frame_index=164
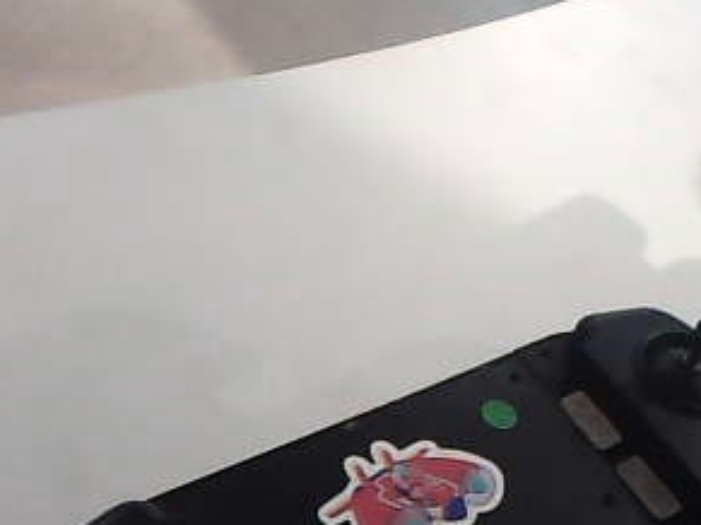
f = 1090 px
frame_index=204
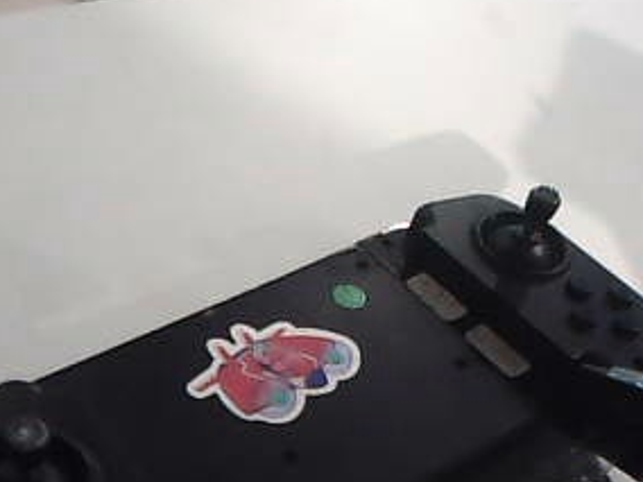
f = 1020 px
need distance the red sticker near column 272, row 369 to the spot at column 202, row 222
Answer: ~8.6 cm
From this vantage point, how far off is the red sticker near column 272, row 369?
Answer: ~27.8 cm
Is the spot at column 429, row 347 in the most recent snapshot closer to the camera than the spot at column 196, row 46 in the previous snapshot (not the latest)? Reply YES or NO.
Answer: YES
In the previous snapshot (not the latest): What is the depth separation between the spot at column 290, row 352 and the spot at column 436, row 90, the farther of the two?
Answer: ~11.1 cm
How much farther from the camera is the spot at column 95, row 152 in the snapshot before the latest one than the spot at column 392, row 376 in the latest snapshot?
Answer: 10.8 cm
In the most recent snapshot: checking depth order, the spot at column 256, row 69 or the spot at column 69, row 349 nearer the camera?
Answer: The spot at column 69, row 349
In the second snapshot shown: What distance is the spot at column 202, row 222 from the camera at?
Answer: ~34.8 cm
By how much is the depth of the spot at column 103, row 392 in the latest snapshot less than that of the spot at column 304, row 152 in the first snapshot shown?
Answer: 16.7 cm
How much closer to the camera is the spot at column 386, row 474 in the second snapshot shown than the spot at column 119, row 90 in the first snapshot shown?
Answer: 126.6 cm
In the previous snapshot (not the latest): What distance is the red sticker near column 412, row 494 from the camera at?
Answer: ~28.9 cm
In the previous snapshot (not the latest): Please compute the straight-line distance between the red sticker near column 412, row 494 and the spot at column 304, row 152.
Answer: ~17.0 cm
